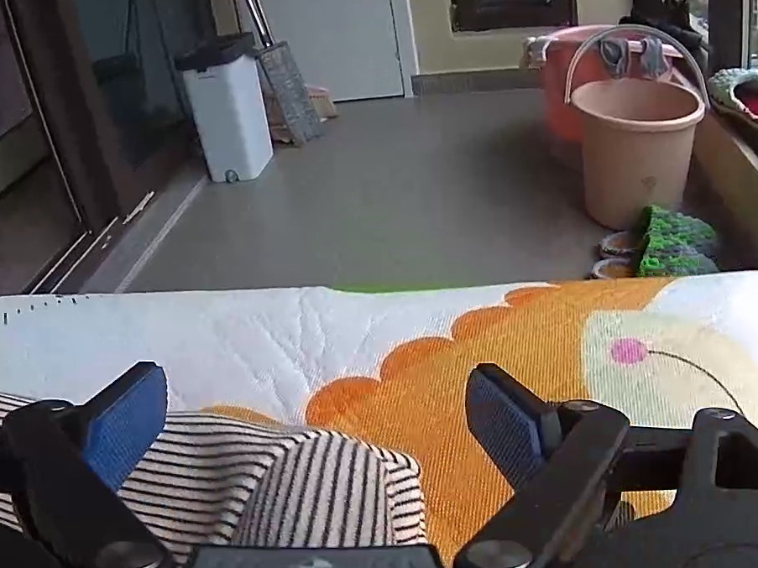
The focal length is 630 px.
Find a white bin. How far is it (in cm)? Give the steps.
Location: (221, 77)
Opposite edges: (210, 44), (251, 178)
Apparent size = √((251 − 210)² + (178 − 44)²) = 140 px
True size ≈ 39.9 cm
Depth = focal length × true size ÷ apparent size = 630 × 39.9 ÷ 140 = 179.6 cm
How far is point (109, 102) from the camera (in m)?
1.764
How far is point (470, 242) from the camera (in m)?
1.341
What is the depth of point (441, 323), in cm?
30.0
